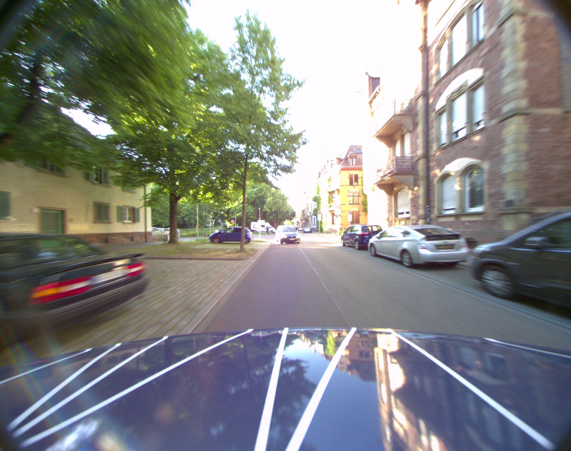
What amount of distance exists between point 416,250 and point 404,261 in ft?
2.29

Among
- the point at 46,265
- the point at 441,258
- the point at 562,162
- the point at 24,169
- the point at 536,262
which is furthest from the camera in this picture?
the point at 24,169

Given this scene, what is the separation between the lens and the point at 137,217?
18197 millimetres

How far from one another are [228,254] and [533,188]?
12711 mm

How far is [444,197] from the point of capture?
33.8 ft

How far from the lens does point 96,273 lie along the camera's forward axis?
280 centimetres

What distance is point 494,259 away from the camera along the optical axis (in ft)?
13.3

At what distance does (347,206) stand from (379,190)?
2113 centimetres

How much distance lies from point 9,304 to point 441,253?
29.0ft

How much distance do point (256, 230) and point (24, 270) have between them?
4070 cm

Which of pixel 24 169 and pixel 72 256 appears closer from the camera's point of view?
pixel 72 256

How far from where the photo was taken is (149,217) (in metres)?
19.9

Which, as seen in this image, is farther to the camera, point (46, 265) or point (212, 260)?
point (212, 260)

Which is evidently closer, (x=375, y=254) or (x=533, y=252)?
(x=533, y=252)

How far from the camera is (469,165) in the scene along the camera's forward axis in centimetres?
868

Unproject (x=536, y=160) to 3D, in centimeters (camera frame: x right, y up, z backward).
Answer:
(866, 234, -695)

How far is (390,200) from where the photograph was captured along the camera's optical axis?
48.6 feet

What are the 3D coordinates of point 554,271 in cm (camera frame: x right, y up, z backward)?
(423, -69, -317)

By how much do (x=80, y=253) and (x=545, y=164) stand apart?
13283 millimetres

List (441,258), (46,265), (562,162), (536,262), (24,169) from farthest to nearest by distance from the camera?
(24,169), (562,162), (441,258), (536,262), (46,265)

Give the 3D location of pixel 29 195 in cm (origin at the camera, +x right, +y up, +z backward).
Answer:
(-1359, 169, -1058)

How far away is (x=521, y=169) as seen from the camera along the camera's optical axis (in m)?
6.95

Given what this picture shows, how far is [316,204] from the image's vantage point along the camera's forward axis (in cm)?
5394
